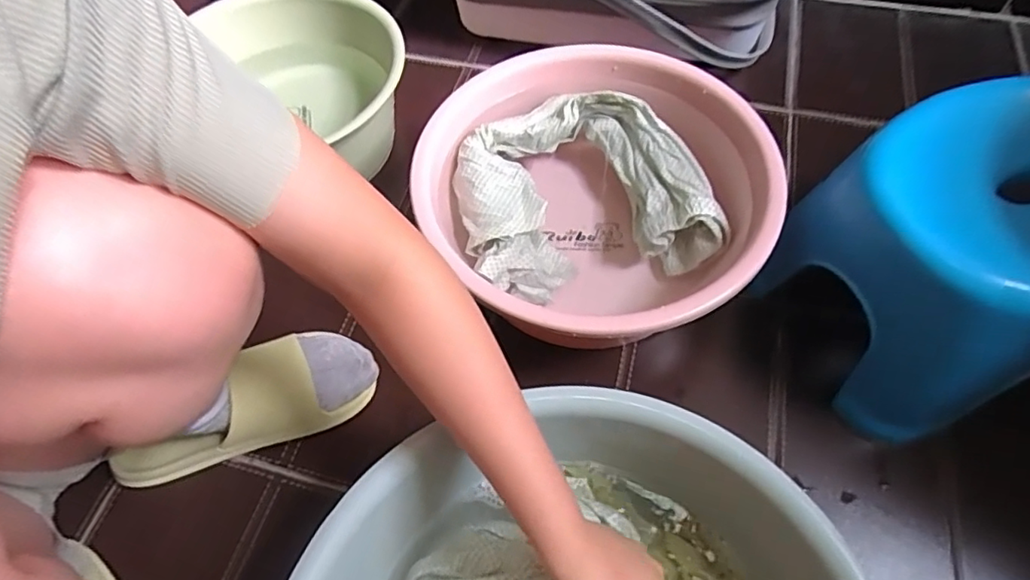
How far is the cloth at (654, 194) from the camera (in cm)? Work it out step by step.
Endpoints: (462, 223), (703, 169)
Physical size ≈ 25.6 cm
Size in pixels = sqrt((703 - 462)^2 + (223 - 169)^2) = 247 px
Focal length ≈ 570 px
Distance = focal length * physical size / size in pixels = 570 * 25.6 / 247 = 59.1 cm
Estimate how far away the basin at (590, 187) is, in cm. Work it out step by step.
Endpoints: (408, 190), (787, 190)
Physical size ≈ 39.1 cm
Size in pixels = 787 - 408 = 379 px
Distance = focal length * physical size / size in pixels = 570 * 39.1 / 379 = 58.8 cm
